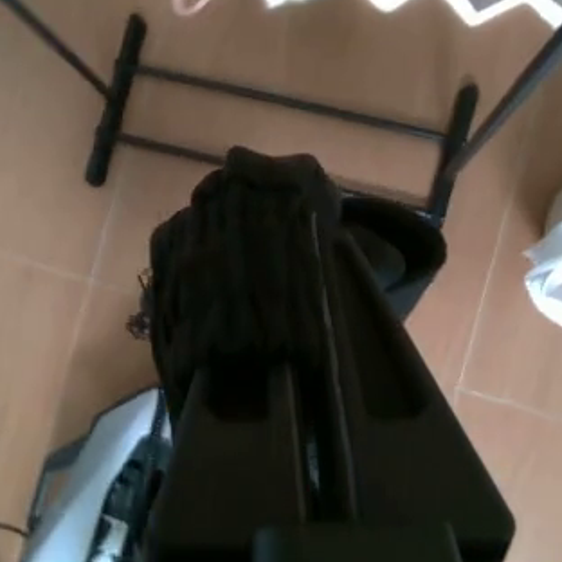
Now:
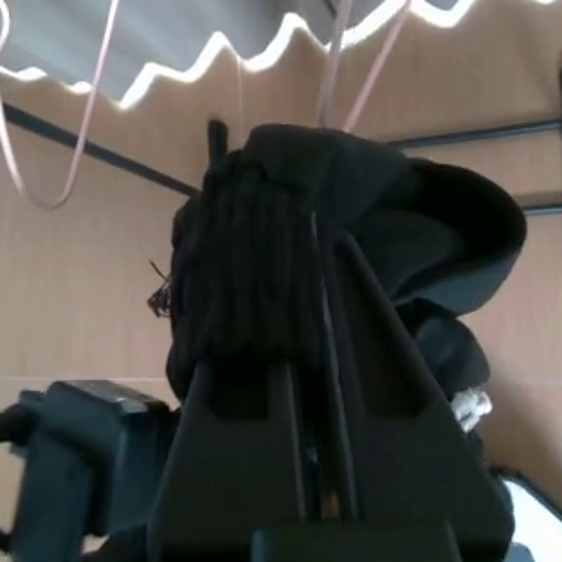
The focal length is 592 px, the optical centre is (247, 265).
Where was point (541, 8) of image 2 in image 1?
[464, 27]
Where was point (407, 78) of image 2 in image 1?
[331, 45]
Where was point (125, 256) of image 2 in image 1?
[1, 118]
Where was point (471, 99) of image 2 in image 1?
[378, 87]
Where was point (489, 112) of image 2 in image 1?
[388, 104]
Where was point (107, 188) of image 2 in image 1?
[4, 41]
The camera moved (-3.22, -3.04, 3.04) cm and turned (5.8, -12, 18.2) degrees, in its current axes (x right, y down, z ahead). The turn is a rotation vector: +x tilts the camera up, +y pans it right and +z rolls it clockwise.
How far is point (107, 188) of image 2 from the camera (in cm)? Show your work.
Match in image 1: (4, 41)
Lens distortion: small
Without the rotation = (4, 41) rotated by (-5.8, 12, -18.2) degrees = (99, 179)
Shift in y = 179 − 188 = -9 px, too small to triangulate
Estimated depth ≈ 155.4 cm
